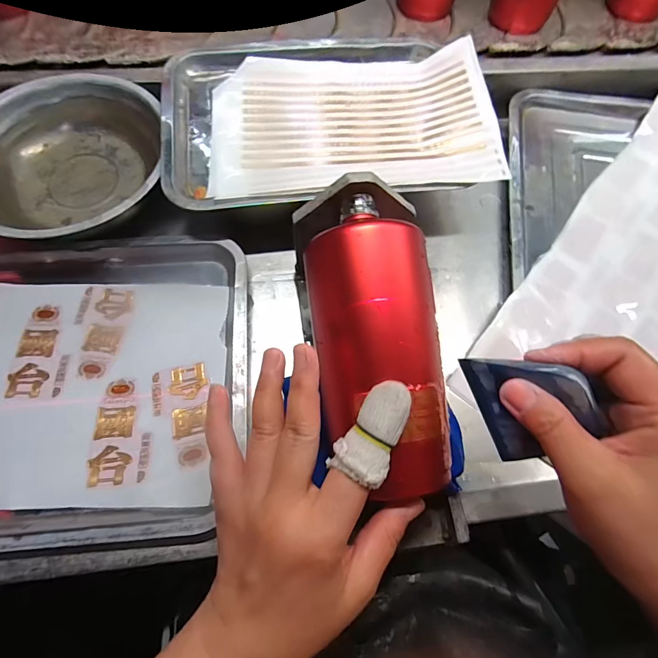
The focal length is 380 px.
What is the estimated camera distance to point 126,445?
315 millimetres

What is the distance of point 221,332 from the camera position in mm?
353

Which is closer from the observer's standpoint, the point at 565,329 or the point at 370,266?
the point at 370,266

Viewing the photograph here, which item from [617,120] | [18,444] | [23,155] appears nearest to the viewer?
[18,444]

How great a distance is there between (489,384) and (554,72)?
0.462m

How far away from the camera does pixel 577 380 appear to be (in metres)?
0.195

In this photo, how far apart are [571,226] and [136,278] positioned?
46.2 cm

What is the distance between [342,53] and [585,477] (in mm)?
469

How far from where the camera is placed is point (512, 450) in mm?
241

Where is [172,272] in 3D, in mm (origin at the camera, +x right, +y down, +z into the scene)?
(-154, -56, 377)

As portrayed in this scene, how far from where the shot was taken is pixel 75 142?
42.3 cm

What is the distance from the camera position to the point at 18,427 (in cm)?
32.0

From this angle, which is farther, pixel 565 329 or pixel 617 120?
pixel 617 120

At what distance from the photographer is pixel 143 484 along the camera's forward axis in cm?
30.2

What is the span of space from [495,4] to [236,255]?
1.595 feet

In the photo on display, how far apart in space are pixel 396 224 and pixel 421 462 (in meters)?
0.153

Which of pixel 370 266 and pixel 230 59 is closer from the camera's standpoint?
pixel 370 266

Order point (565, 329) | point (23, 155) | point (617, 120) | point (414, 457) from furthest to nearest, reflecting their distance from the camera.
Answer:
point (617, 120) > point (23, 155) > point (565, 329) > point (414, 457)

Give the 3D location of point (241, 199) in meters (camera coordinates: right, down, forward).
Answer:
(-0.079, -0.118, 0.348)

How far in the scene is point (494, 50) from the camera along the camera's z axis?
1.591ft

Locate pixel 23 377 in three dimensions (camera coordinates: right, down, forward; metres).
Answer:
(-0.268, 0.043, 0.335)

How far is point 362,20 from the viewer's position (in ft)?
1.654

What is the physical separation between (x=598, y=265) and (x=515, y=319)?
12.6 cm
